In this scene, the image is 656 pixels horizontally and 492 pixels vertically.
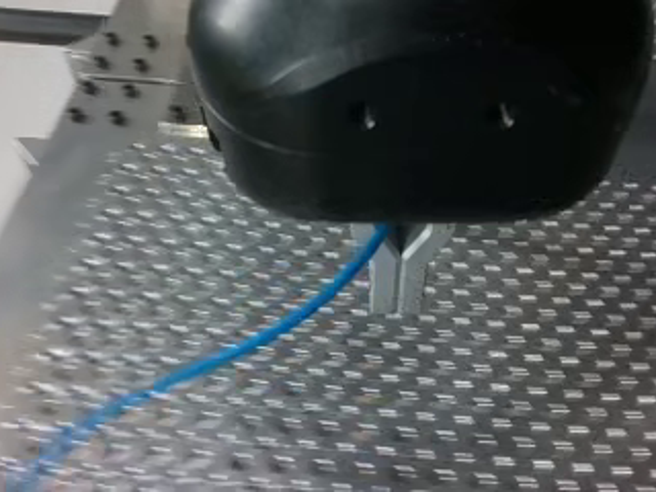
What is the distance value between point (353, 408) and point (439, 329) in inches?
2.67

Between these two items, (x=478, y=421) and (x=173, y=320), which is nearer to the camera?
(x=478, y=421)

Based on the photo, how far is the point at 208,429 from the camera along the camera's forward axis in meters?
0.311

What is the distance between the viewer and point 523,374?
0.331 m

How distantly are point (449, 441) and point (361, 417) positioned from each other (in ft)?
0.150

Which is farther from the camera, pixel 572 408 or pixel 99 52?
pixel 99 52

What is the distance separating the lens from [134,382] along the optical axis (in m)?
0.326

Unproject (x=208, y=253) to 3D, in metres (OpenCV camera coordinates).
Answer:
(-0.073, 0.004, 0.381)

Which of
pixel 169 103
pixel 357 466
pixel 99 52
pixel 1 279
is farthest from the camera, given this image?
pixel 99 52

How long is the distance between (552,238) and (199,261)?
221mm

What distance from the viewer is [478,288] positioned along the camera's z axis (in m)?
0.364

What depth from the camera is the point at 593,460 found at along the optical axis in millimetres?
305

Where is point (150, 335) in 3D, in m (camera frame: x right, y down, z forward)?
(-0.097, 0.049, 0.345)

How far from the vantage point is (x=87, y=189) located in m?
0.413

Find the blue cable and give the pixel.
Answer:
(251, 345)

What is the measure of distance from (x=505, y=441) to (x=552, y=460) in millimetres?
24

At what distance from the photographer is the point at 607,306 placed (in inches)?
14.11

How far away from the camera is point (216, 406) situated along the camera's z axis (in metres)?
0.318
